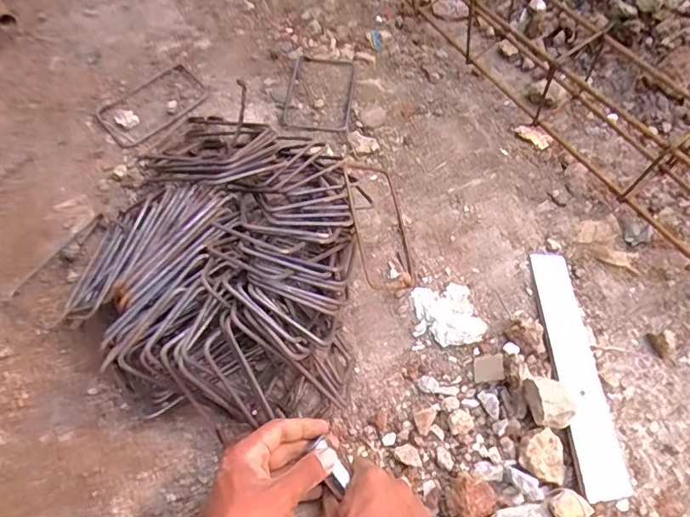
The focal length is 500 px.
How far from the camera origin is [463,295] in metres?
0.576

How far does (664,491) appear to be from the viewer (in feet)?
1.663

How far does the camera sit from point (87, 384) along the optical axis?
0.524 m

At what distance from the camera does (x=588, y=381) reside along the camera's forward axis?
52.8cm

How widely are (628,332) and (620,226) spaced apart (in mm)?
177

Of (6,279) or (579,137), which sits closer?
(6,279)

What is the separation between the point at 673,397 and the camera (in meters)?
0.561

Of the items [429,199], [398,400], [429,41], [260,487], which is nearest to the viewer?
[260,487]

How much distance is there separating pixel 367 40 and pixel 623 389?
0.617 meters

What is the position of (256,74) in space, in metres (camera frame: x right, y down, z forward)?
(-0.127, -0.264, 0.719)

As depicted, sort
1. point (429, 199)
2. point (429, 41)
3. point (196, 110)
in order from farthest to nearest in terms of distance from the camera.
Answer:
1. point (429, 41)
2. point (196, 110)
3. point (429, 199)

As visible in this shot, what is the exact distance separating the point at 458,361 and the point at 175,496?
1.036 ft

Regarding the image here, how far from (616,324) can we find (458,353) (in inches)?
8.09

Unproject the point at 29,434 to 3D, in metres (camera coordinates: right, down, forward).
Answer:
(-0.318, 0.177, 0.504)

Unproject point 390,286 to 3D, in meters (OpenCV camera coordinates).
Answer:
(0.052, 0.033, 0.576)

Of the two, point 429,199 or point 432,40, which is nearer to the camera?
point 429,199

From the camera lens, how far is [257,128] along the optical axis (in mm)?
595

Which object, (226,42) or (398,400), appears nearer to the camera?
(398,400)

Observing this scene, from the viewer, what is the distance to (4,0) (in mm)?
773

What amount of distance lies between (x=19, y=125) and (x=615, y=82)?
2.947ft

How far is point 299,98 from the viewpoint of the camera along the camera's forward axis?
28.16 inches

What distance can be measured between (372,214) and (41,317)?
1.292 feet

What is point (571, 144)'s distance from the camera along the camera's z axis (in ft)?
2.564
